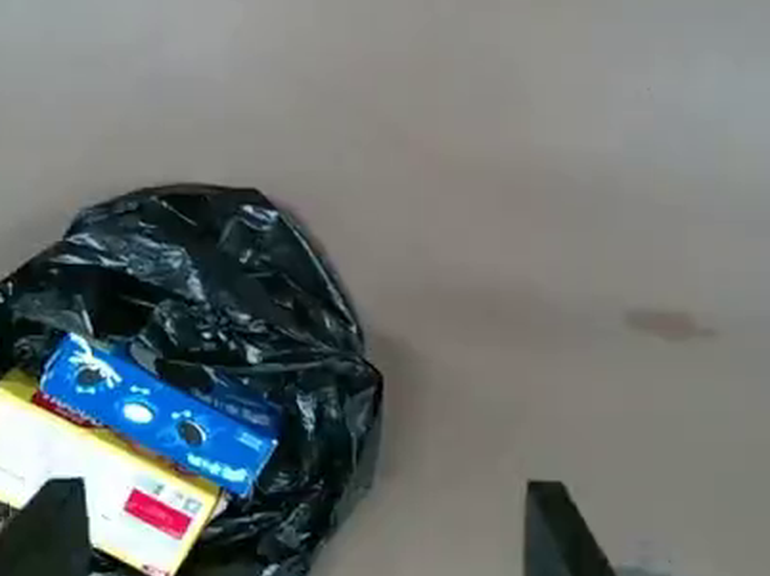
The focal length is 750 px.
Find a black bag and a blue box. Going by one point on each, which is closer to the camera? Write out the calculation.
Black bag: pixel (203, 274), depth: about 49.3 cm
Blue box: pixel (221, 431), depth: about 55.9 cm
Comparison: 49.3 < 55.9
Closer to the camera: black bag
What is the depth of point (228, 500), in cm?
62.0
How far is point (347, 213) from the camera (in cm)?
58.3
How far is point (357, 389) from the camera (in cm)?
53.9
